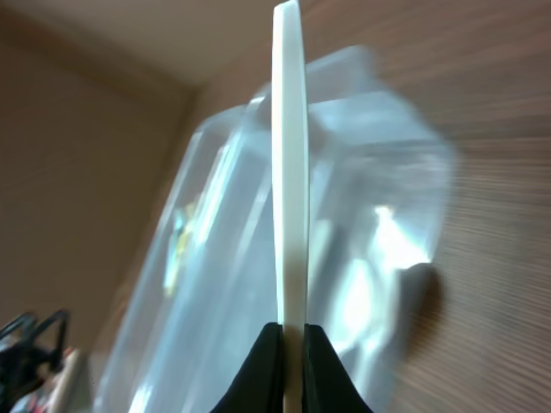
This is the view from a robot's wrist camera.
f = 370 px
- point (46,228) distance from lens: 91 cm
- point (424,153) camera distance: 25 cm
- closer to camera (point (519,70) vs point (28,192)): point (519,70)
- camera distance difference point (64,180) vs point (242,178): 63 cm
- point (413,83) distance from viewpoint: 29 cm
